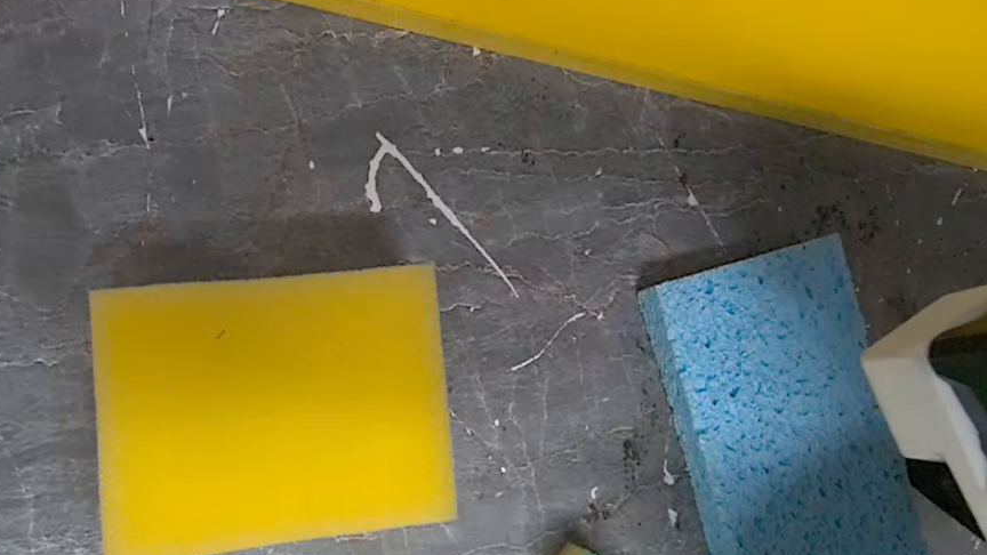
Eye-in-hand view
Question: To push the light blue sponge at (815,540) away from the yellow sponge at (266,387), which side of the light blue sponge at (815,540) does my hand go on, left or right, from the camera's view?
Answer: Left

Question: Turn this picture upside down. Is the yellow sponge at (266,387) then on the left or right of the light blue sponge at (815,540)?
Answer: Right

